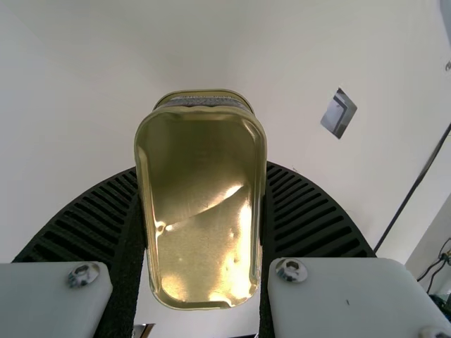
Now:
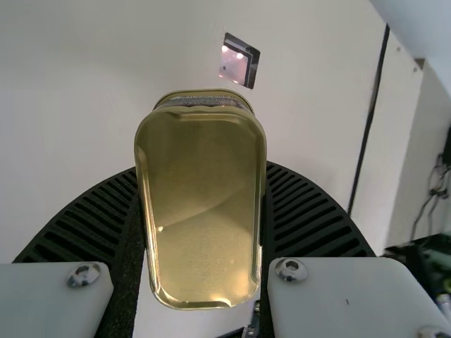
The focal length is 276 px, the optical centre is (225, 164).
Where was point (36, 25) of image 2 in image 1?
[211, 59]
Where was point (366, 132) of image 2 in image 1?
[410, 191]
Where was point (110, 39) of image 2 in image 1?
[255, 77]
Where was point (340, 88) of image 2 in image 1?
[405, 148]
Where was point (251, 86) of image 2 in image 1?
[339, 135]
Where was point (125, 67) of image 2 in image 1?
[256, 102]
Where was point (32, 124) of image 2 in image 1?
hidden
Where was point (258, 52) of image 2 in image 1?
[356, 107]
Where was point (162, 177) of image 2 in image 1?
moved
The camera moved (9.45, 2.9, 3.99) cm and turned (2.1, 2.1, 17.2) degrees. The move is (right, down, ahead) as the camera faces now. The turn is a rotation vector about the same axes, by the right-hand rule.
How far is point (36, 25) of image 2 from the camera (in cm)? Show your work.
Same point in image 1: (211, 59)
Lens distortion: small
With the camera's turn undone = (211, 59) rotated by (-2.1, -2.1, -17.2) degrees = (173, 80)
Parallax in x = 173 - 36 = 137 px
Pixels from centre = 173 - 225 = -52 px
Depth = (focal length × move right - pixels from centre × move ahead) / parallax = (276 × 9.45 - (-52) × 3.99) / 137 = (2608.2 - (-207.48)) / 137 = 2815.68 / 137 = 20.6 cm
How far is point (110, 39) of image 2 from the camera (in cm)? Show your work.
Same point in image 1: (255, 77)
Lens distortion: small
With the camera's turn undone = (255, 77) rotated by (-2.1, -2.1, -17.2) degrees = (219, 85)
Parallax in x = 219 - 110 = 109 px
Pixels from centre = 219 - 225 = -6 px
Depth = (focal length × move right - pixels from centre × move ahead) / parallax = (276 × 9.45 - (-6) × 3.99) / 109 = (2608.2 - (-23.94)) / 109 = 2632.14 / 109 = 24.1 cm
